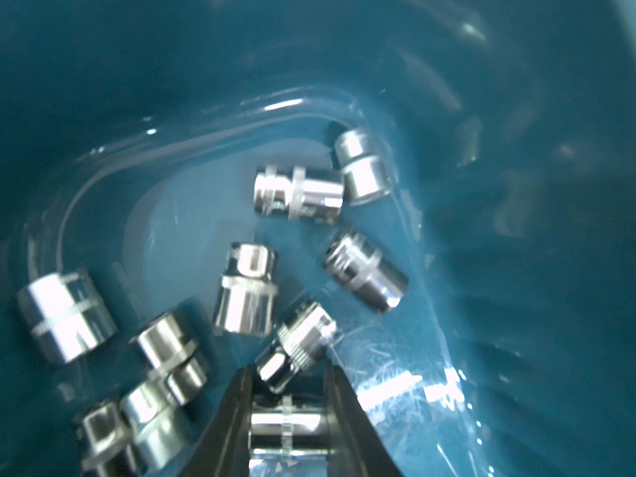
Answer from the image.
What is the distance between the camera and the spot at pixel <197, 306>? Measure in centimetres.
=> ~9.6 cm
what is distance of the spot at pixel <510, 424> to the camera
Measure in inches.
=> ~4.3 in
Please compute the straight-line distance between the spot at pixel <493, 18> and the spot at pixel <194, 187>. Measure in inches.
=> ~3.8 in
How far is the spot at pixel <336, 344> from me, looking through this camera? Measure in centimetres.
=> ~10.4 cm
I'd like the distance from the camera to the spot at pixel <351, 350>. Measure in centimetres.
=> ~10.5 cm
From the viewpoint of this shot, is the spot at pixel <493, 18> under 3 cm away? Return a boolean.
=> false
